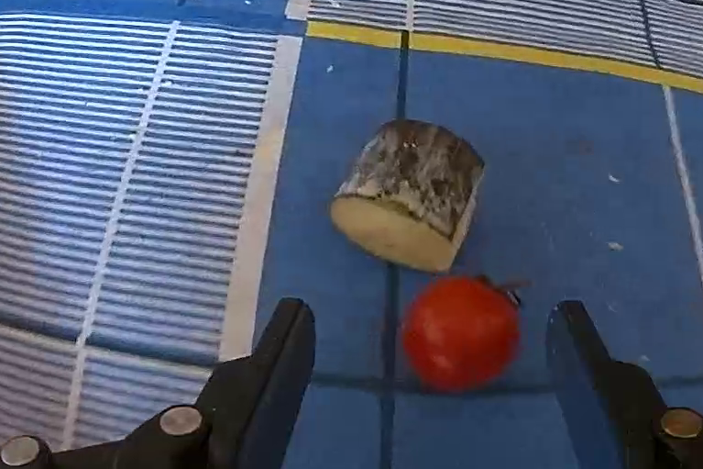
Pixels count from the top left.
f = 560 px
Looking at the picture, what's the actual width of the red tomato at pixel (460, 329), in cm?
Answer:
I'd put it at 2.6 cm.
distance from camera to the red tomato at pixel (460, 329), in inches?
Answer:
Close to 4.6 in.
